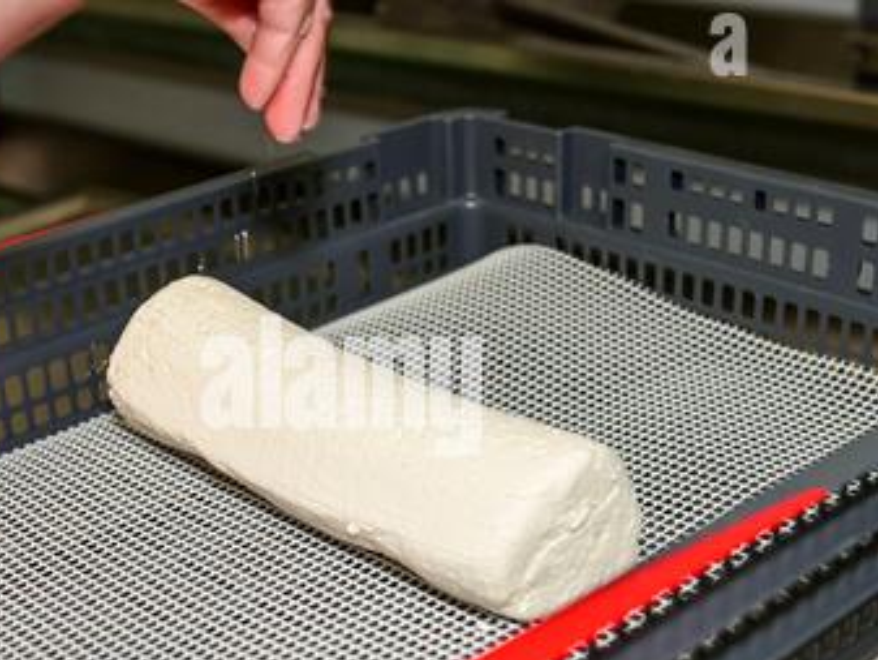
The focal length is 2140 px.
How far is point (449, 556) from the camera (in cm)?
94.1
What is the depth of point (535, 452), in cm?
93.8
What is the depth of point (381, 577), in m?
1.001
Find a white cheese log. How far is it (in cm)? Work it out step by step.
Pixel: (384, 470)
Opposite edges: (118, 345), (629, 564)
Apparent size = √((629 − 118)² + (564 − 345)²) = 556 px
True size ≈ 25.0 cm
Distance = focal length × true size / apparent size = 2140 × 25.0 / 556 = 96.2 cm
